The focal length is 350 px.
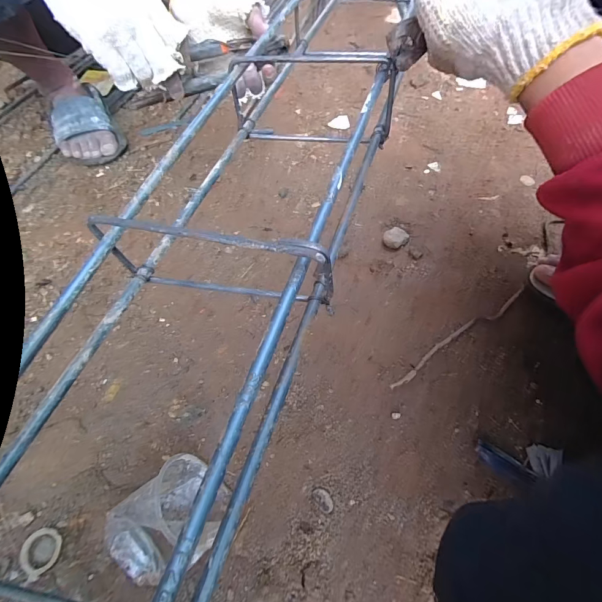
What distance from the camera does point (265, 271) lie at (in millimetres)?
522

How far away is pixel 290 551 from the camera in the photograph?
0.34 m

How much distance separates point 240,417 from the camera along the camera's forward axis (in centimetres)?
15.0

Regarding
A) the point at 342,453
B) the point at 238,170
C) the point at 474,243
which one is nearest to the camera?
the point at 342,453

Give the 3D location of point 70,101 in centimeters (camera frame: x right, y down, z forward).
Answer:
(-43.4, -37.6, 66.2)

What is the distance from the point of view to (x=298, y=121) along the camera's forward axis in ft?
2.38

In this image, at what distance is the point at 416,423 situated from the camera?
393mm

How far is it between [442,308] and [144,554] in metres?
0.42

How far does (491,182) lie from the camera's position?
59.5 centimetres

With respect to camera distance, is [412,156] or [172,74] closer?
[172,74]

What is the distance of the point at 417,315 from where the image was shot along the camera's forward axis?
465 millimetres

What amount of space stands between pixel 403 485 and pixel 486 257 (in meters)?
0.34

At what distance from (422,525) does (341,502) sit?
3.12 inches

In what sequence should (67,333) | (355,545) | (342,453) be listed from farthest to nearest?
(67,333) > (342,453) > (355,545)

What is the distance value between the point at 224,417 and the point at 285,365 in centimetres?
23.9

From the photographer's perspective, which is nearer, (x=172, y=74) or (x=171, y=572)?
(x=171, y=572)

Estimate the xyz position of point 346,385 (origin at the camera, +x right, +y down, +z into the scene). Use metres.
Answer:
(0.054, 0.101, 0.419)

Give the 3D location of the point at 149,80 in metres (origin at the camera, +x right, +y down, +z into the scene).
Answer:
(-0.173, -0.252, 0.401)

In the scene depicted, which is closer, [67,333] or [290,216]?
[67,333]

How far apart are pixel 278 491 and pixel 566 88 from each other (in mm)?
404

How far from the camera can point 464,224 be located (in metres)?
0.55

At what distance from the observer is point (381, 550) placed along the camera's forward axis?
0.33 m

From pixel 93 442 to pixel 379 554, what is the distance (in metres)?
0.32
